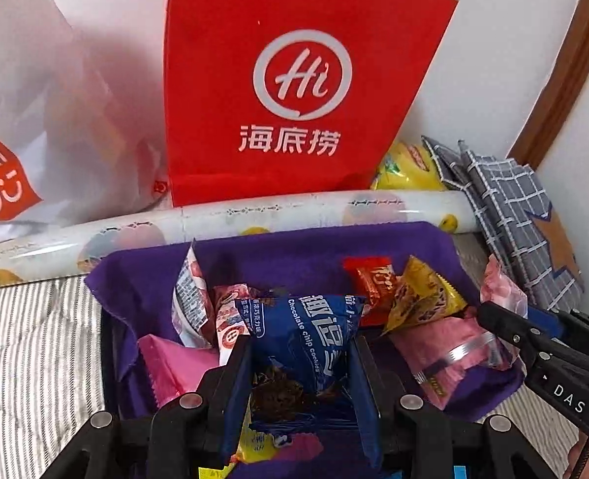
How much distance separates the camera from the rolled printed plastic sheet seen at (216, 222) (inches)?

I'd say 9.7 inches.

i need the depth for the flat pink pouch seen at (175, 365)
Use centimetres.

That's 14.2 centimetres.

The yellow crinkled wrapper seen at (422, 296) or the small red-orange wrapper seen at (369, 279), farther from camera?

The small red-orange wrapper.

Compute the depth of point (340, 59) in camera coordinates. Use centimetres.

21.9 centimetres, roughly.

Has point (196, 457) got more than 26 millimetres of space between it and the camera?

yes

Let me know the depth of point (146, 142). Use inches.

Its depth is about 11.6 inches.

